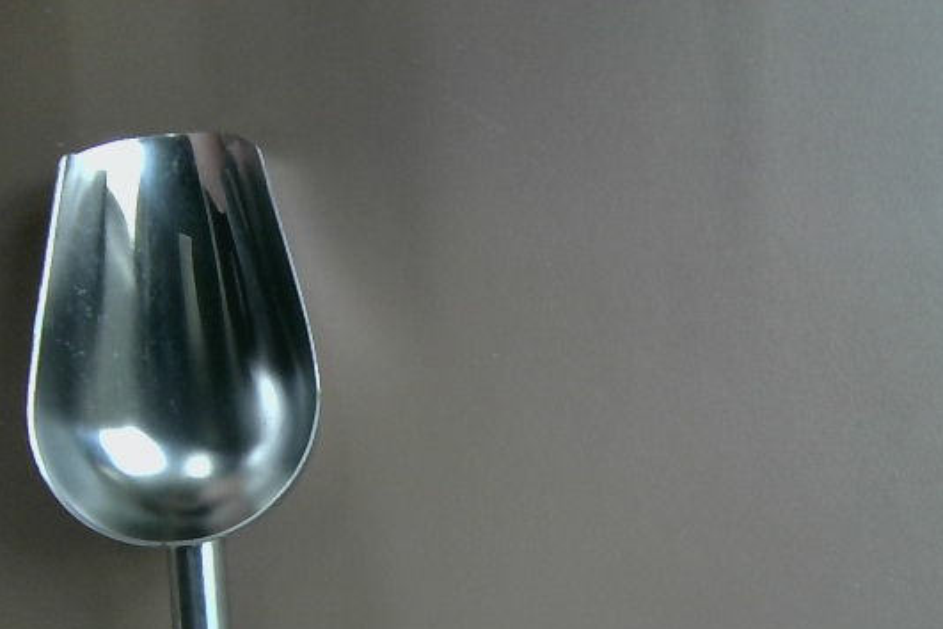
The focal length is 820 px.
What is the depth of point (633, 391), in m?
0.33
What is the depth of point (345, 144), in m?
0.31
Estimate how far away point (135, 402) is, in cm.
29.5
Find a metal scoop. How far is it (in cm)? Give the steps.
Pixel: (173, 372)
Edges: (37, 460), (287, 485)
Apparent size = sqrt((287 - 37)^2 + (485 - 460)^2) = 251 px
Physical size ≈ 8.3 cm
Distance = focal length * physical size / apparent size = 820 * 8.3 / 251 = 27.1 cm
